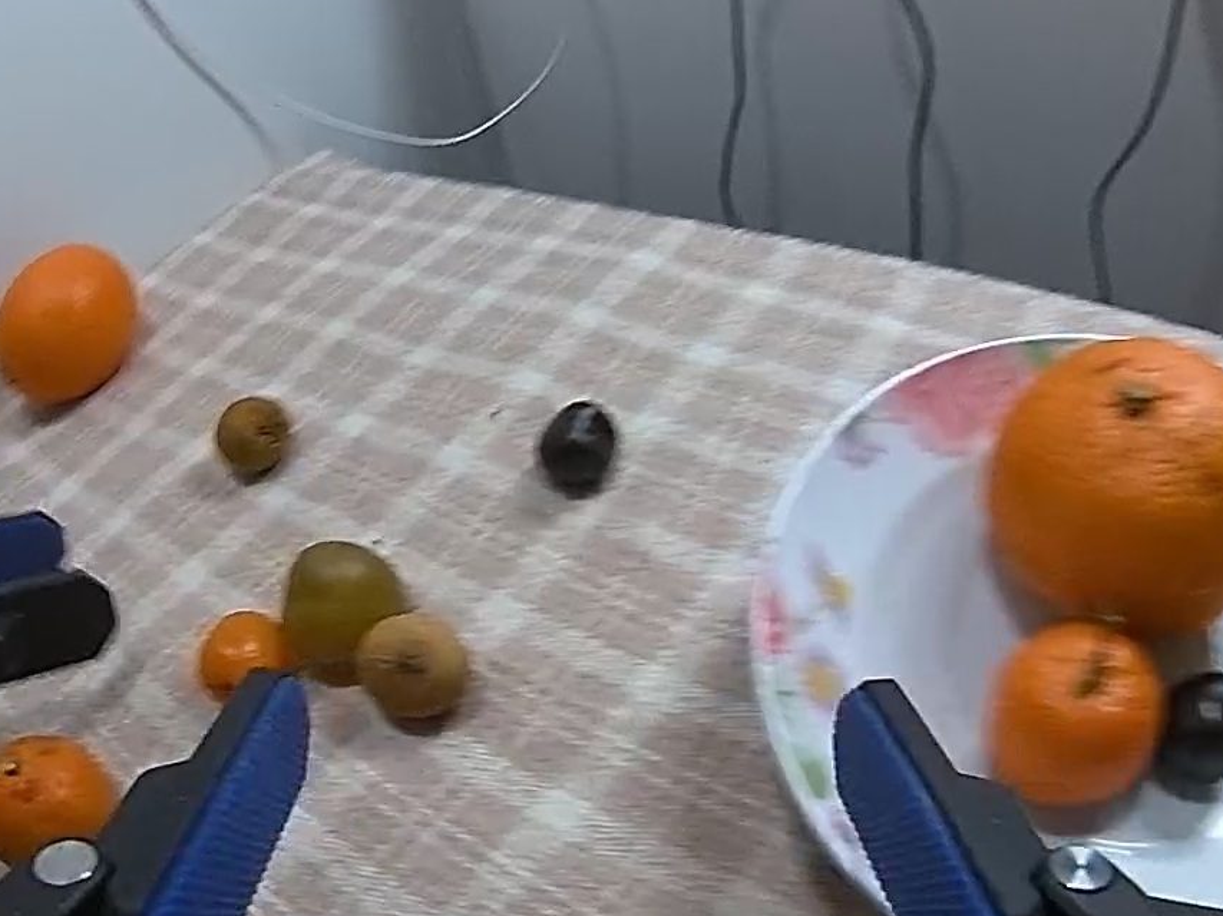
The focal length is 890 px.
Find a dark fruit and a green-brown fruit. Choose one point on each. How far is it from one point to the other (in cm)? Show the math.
Dark fruit: pixel (575, 442), depth ≈ 24.8 cm
Green-brown fruit: pixel (409, 662), depth ≈ 19.8 cm
Offset in the image plane ≈ 6.5 cm
Depth offset = 24.8 - 19.8 = 5.0 cm
Total distance = √(offset in the image plane² + depth offset²) = √(6.5² + 5.0²) = 8.2 cm
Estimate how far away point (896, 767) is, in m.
0.089
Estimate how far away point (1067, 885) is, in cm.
6.5
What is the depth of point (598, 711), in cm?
20.3
